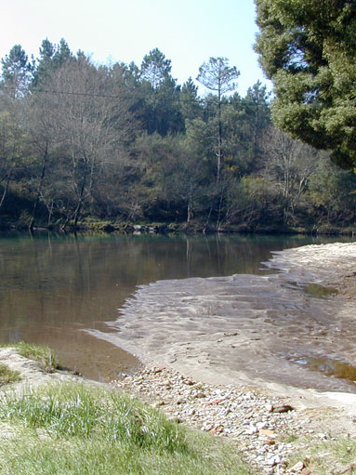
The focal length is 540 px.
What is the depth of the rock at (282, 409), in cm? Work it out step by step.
Opposite edges: (270, 411), (294, 408)
Actual size ≈ 27.9 cm
Apparent size = √((294 − 270)² + (411 − 408)²) = 24 px
Distance from the camera = focal length × actual size ÷ apparent size = 540 × 27.9 ÷ 24 = 627.8 cm
